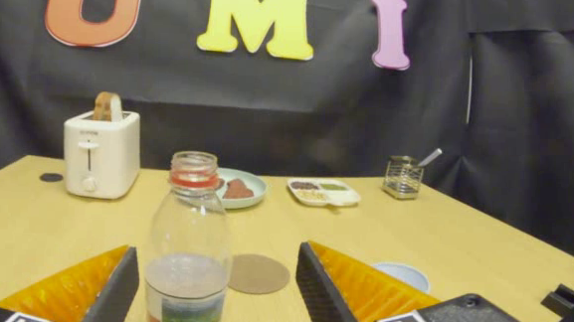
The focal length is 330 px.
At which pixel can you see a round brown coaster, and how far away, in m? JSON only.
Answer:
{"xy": [259, 275], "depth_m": 0.393}

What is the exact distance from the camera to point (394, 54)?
3.339ft

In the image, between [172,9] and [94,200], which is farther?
[172,9]

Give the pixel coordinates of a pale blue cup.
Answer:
[403, 275]

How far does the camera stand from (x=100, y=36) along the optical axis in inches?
27.55

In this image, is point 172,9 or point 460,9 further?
point 460,9

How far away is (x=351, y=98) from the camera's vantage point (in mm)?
994

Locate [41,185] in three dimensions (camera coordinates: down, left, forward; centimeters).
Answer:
(7.4, 50.2, 53.8)

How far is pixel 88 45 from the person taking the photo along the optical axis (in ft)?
2.27

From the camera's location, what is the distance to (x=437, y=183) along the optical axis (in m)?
1.20

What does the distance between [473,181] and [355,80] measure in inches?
26.71

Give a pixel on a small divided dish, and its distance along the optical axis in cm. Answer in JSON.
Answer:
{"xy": [323, 192], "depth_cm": 74.2}

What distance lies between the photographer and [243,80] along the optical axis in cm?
86.7

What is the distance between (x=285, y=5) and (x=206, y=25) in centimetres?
25.4

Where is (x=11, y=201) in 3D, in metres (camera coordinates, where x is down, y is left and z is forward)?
(0.104, 0.491, 0.435)

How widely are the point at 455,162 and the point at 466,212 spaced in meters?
0.58

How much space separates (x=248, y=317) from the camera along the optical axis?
1.017 ft

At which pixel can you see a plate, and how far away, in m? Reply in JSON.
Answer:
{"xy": [242, 188], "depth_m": 0.688}

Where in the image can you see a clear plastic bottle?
(189, 264)

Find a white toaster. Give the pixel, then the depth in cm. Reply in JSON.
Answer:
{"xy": [101, 152], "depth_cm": 51.6}

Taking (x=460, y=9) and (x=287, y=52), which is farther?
(x=460, y=9)

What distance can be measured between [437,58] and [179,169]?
119.0 centimetres

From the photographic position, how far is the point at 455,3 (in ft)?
3.53
